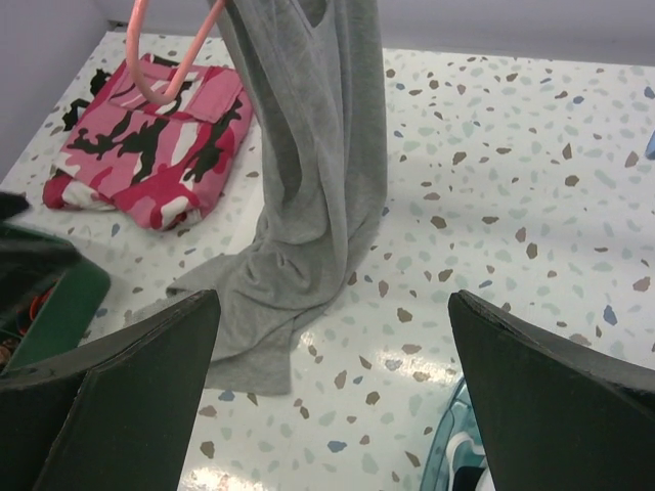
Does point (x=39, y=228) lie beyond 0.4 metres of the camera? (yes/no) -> yes
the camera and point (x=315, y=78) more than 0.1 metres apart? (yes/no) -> yes
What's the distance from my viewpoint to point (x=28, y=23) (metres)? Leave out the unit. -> 0.680
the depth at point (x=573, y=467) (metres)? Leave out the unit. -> 0.073
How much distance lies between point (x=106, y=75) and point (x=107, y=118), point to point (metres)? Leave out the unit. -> 0.102
